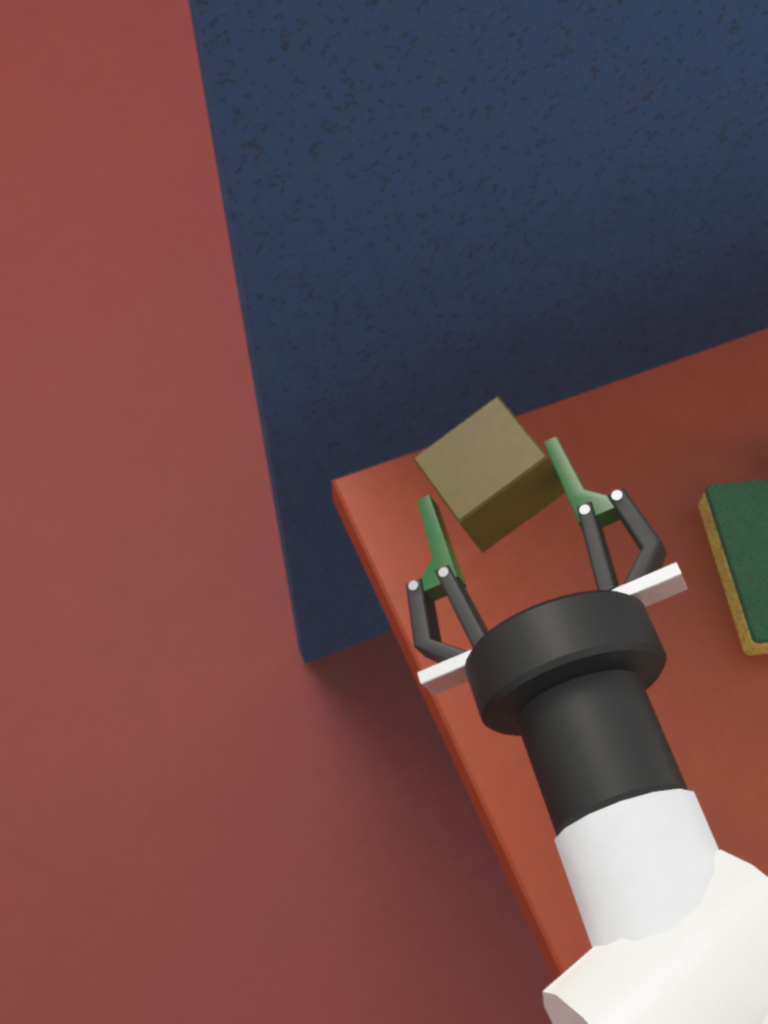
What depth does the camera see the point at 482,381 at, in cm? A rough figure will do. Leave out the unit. 97
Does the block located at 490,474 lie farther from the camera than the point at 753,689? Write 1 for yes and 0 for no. 0
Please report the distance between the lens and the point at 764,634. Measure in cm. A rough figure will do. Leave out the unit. 66
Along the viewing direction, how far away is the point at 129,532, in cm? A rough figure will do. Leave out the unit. 141
